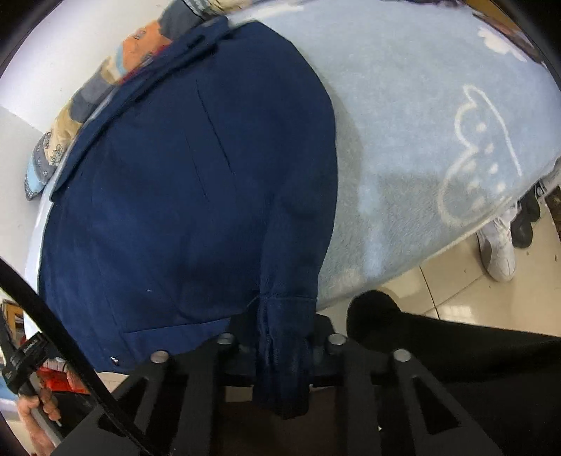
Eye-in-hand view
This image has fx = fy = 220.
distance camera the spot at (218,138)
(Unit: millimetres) The distance between the lens and the spot at (218,138) is 141 millimetres.
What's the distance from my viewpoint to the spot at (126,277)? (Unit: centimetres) The range from the camera to the spot at (126,277) is 15.4 centimetres.
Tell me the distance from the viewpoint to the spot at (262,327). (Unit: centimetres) Seen from the camera, the spot at (262,327) lies at a depth of 9.0 centimetres.
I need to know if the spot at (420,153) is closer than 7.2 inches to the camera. yep
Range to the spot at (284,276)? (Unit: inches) Along the camera's viewing axis, the spot at (284,276) is 3.9 inches out.
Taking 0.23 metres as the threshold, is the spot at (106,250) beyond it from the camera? nope
